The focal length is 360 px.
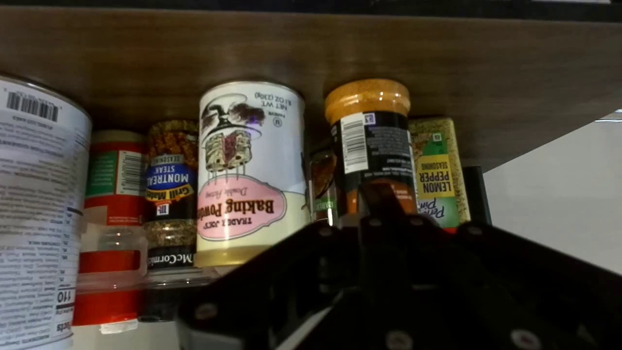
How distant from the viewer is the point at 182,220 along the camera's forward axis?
0.229m

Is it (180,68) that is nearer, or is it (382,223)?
(382,223)

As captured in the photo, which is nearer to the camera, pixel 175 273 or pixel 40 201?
pixel 40 201

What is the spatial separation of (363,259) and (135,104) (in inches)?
7.31

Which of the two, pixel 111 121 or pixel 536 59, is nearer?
pixel 536 59

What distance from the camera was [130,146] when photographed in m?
0.250

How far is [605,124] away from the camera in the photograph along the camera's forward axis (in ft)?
1.962

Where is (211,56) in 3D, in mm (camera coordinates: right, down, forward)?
(-50, -59, 175)

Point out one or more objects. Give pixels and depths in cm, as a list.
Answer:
- big white canister (39, 204): 18.3 cm
- white baking-powder can (249, 150): 18.9 cm

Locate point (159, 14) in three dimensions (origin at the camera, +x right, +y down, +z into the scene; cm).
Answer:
(-6.3, -6.6, 14.5)

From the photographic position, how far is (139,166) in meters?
0.250

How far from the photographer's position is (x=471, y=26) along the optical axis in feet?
0.544

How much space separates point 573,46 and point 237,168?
187 millimetres

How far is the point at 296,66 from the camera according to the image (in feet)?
0.620

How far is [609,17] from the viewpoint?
0.561 feet

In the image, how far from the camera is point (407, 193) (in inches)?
7.69

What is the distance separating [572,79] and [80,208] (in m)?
0.311

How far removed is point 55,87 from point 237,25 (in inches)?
4.57
